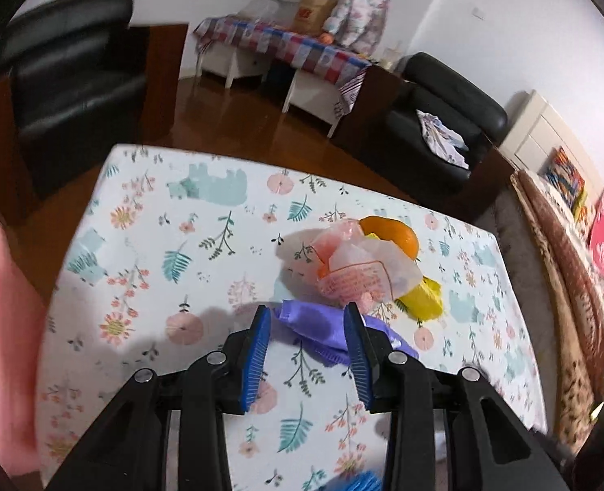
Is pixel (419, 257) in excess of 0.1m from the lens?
yes
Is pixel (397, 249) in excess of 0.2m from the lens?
no
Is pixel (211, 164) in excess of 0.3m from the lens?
no
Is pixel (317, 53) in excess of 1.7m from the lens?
no
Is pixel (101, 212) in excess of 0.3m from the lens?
no
